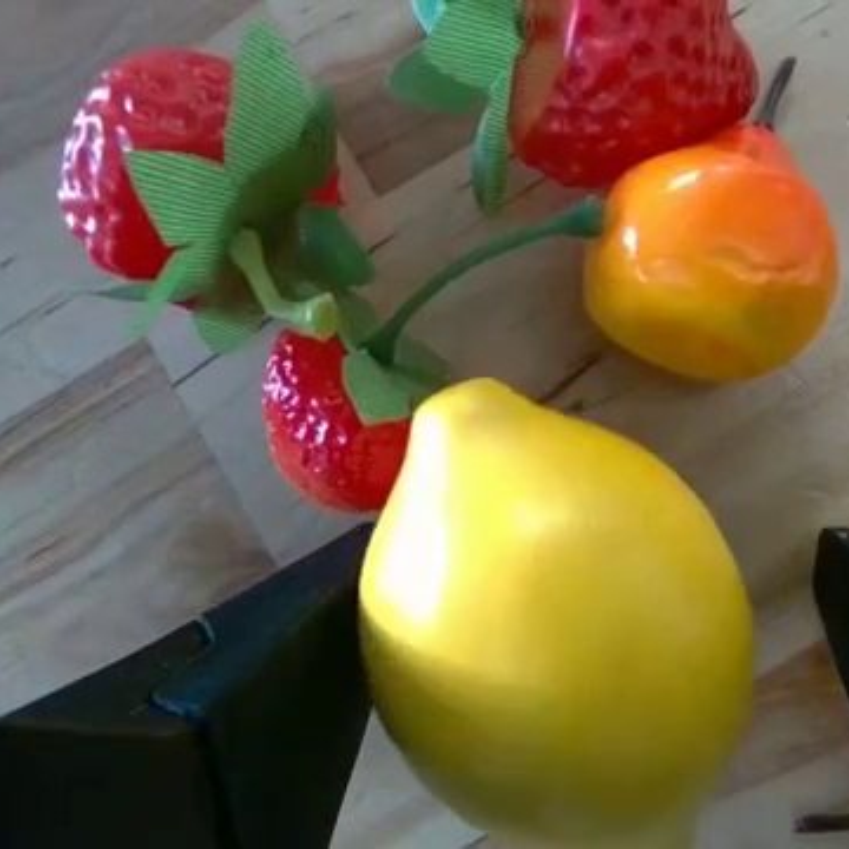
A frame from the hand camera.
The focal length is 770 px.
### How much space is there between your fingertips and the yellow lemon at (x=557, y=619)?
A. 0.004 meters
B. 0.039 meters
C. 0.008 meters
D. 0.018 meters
B. 0.039 meters

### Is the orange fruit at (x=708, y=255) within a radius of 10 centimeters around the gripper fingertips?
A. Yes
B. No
A. Yes

